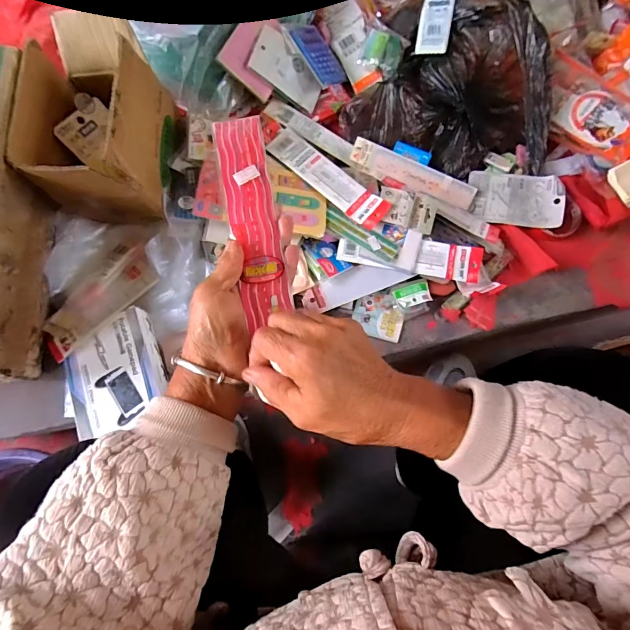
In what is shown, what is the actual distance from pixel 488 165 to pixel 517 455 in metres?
0.527

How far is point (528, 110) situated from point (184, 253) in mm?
543

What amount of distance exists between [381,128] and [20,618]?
656mm

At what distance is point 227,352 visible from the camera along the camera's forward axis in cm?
28.9

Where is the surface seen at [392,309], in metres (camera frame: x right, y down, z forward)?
(0.115, -0.008, 0.571)

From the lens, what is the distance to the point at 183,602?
0.759ft

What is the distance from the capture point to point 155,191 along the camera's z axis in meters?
0.519

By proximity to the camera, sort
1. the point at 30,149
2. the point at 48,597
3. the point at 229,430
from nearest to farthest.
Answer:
the point at 48,597 → the point at 229,430 → the point at 30,149

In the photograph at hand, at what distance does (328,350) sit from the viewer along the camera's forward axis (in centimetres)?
23.8

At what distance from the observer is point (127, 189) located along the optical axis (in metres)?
0.471

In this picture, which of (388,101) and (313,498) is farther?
(313,498)

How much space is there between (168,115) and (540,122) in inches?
21.36

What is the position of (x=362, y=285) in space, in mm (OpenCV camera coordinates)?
(70, -43, 567)

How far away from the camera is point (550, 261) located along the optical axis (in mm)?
582

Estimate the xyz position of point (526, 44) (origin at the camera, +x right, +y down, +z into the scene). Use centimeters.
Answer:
(29.6, -37.9, 54.1)

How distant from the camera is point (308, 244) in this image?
1.887 feet

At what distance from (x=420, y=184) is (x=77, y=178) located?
0.467m

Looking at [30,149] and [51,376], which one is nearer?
[30,149]

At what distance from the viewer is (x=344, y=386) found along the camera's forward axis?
0.235 m

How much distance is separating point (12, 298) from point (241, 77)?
430 millimetres

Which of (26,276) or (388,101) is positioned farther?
(388,101)

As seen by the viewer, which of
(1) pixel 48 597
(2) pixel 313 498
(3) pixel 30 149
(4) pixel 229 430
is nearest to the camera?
(1) pixel 48 597

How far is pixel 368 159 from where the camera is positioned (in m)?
0.601
